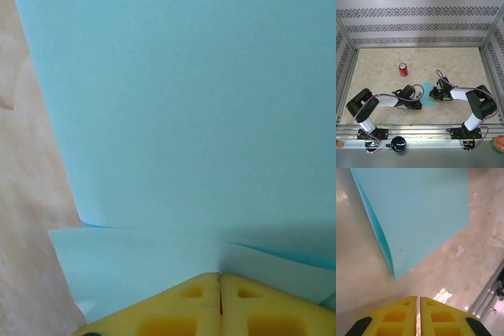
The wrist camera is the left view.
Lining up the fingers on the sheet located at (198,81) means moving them 0.4 cm left and 5.2 cm up.
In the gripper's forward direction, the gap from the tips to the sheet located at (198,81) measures 0.8 cm.
